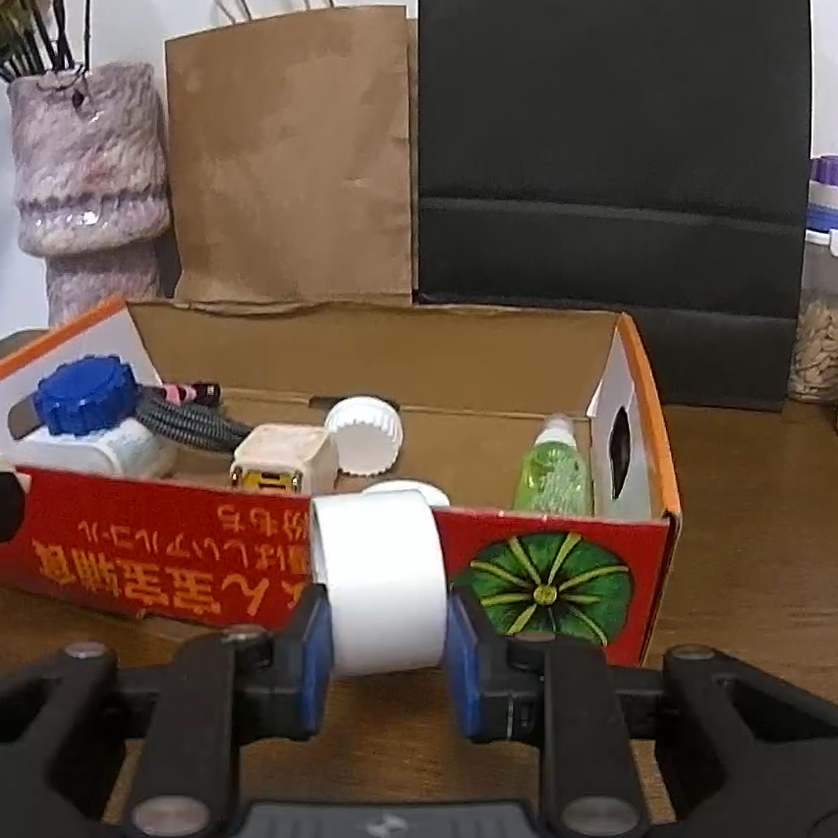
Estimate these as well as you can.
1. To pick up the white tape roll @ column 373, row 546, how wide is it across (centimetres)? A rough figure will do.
The physical width of the white tape roll @ column 373, row 546 comes out to 2 centimetres.
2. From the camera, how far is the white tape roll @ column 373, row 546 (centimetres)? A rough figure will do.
Measured from the camera, the white tape roll @ column 373, row 546 is 14 centimetres away.
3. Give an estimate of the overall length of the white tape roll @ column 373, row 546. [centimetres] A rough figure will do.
The span of the white tape roll @ column 373, row 546 along its longest direction is 4 centimetres.
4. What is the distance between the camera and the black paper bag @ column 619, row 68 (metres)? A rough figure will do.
From the viewpoint of this photo, the black paper bag @ column 619, row 68 is 0.40 metres away.
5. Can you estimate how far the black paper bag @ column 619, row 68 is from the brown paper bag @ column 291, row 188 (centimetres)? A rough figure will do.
A string stretched from the brown paper bag @ column 291, row 188 to the black paper bag @ column 619, row 68 would measure 25 centimetres.
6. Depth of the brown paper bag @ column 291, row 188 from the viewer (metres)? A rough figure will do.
The distance between the lens and the brown paper bag @ column 291, row 188 is 0.52 metres.
